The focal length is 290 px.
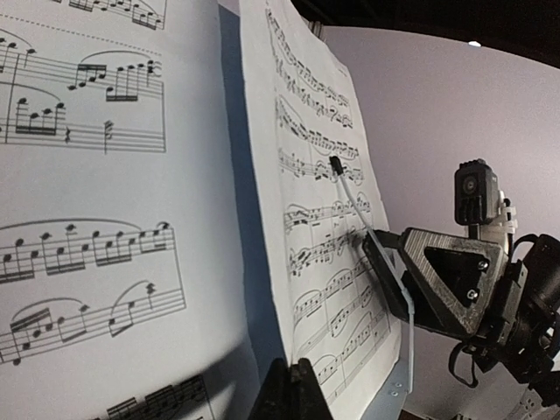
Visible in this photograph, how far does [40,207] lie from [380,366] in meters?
0.239

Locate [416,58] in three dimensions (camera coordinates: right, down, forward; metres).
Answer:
(0.294, -0.368, 0.563)

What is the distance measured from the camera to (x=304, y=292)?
13.8cm

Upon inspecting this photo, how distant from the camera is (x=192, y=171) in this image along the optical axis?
8.8cm

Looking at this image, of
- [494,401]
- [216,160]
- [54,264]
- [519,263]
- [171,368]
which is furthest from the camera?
[494,401]

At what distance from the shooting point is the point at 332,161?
0.626 ft

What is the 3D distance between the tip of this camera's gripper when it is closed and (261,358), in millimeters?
16

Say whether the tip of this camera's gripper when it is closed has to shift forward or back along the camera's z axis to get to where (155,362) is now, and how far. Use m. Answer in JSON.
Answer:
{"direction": "back", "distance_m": 0.024}

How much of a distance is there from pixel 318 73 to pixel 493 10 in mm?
2869

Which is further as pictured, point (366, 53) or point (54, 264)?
point (366, 53)

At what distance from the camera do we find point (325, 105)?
0.197 meters

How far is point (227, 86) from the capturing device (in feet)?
0.343

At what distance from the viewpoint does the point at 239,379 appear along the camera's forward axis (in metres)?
0.094

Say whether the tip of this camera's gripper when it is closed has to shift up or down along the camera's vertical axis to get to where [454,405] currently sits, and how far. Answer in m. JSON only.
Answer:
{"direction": "down", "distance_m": 0.486}

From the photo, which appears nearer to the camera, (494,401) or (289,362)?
(289,362)

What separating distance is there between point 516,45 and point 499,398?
2.914 metres

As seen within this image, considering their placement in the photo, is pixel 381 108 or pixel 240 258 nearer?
pixel 240 258

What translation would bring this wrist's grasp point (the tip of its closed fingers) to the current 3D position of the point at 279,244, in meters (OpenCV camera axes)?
(-0.004, -0.043, 0.023)

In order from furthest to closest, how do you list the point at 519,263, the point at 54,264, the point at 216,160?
the point at 519,263
the point at 216,160
the point at 54,264

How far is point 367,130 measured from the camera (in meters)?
0.672

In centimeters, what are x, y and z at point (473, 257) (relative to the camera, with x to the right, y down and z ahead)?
(12.2, 2.5, 16.7)

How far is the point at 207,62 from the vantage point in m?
0.096

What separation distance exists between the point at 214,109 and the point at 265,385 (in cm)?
9.1

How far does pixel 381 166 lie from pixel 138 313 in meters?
0.673

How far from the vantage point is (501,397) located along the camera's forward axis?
561 millimetres

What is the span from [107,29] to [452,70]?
2.218ft

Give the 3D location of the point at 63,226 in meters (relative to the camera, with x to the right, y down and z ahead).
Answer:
(-0.051, 0.002, 0.054)
